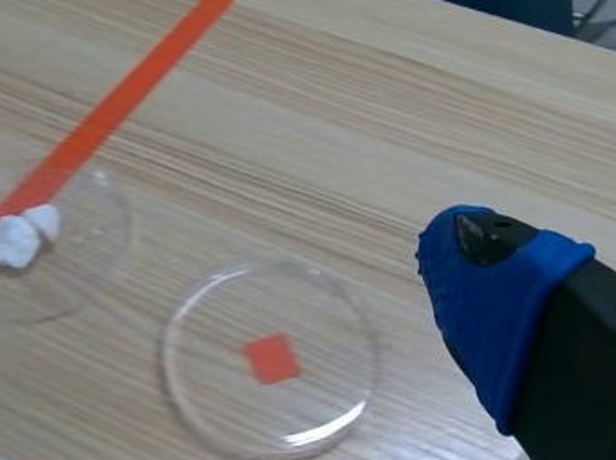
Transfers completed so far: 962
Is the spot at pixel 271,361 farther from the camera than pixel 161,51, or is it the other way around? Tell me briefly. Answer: It's pixel 161,51.
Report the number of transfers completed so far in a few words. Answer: 962 transfers
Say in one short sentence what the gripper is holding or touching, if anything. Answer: The gripper doesn't appear to be holding or touching anything.
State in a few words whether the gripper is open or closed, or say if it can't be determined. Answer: Can't tell for sure
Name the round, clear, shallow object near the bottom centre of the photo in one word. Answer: Dish
